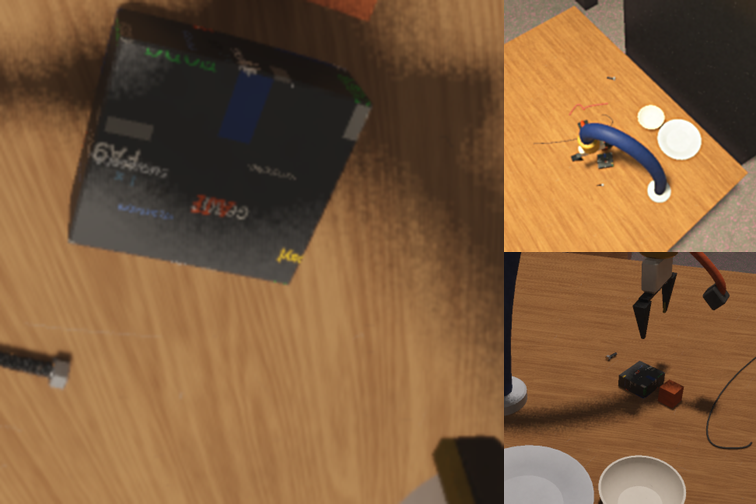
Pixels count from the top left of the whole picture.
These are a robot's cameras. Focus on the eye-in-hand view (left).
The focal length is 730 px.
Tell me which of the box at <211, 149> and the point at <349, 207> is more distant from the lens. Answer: the point at <349, 207>
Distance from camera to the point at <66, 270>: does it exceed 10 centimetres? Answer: yes
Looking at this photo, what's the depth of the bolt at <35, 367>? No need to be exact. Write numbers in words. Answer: twenty-three centimetres
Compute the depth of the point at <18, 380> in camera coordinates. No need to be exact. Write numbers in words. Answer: twenty-four centimetres
